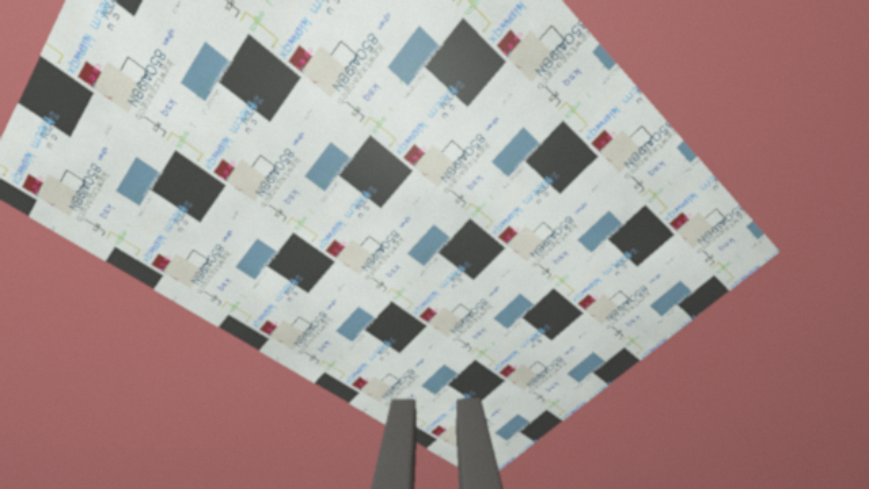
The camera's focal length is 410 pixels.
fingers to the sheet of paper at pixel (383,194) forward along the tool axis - 10 cm.
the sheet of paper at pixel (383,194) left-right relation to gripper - Left.
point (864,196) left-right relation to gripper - Right.
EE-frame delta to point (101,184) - 14 cm left, 2 cm up and 10 cm forward.
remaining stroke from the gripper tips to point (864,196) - 11 cm.
